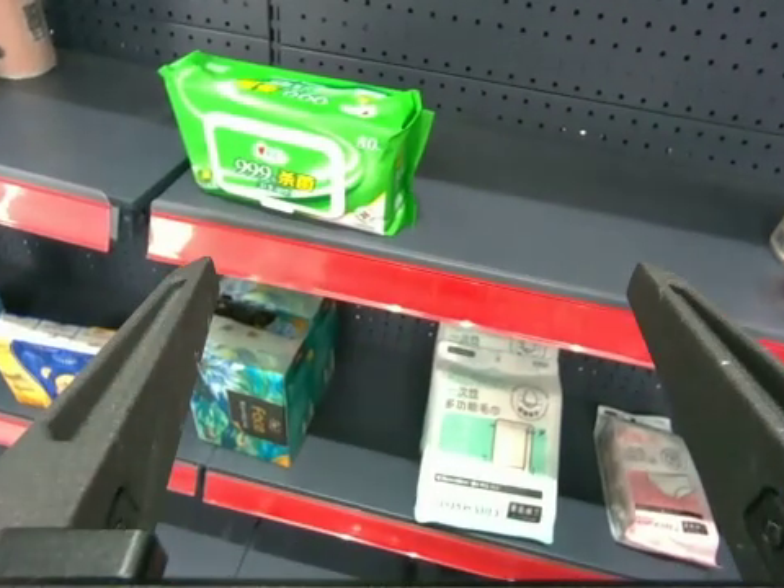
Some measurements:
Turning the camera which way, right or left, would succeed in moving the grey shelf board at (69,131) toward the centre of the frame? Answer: left
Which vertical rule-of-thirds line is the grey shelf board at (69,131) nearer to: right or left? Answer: left
